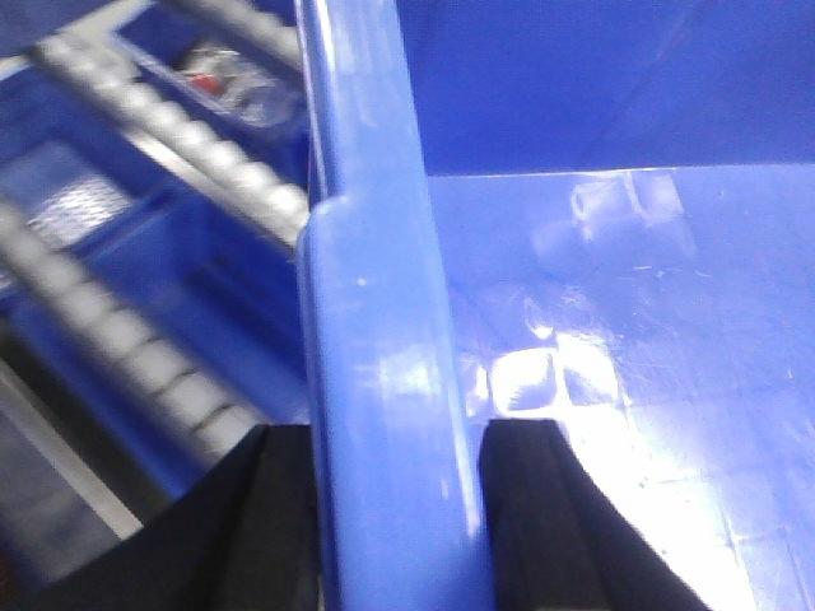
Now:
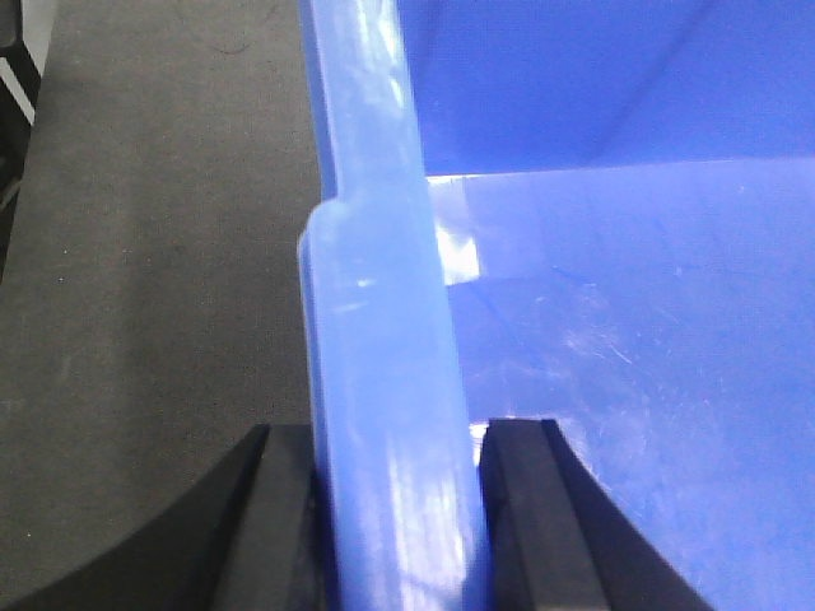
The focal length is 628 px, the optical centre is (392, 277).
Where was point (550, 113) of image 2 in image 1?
[550, 113]
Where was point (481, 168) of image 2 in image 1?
[480, 168]
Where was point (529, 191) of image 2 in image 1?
[527, 191]
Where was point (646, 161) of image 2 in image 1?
[643, 163]
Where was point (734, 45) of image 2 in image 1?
[733, 46]
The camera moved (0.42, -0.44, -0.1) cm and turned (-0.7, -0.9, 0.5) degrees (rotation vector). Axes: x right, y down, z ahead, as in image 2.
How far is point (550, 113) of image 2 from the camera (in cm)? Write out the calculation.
Same point in image 1: (550, 113)
Lens distortion: small
With the camera's turn undone = (550, 113) rotated by (0.7, 0.9, -0.5) degrees = (560, 103)
Shift in x = 560 − 550 = 10 px
Pixels from centre = 560 − 392 = 168 px
Depth = (focal length × move right − pixels from centre × move ahead) / shift = (628 × 0.42 − 168 × (-0.1)) / 10 = (263.76 − (-16.8)) / 10 = 280.56 / 10 = 28.1 cm
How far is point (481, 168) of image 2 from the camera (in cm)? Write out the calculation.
Same point in image 1: (480, 168)
Lens distortion: small
With the camera's turn undone = (480, 168) rotated by (0.7, 0.9, -0.5) degrees = (489, 159)
Shift in y = 159 − 168 = -9 px, too small to triangulate
Depth by eye ≈ 31.9 cm
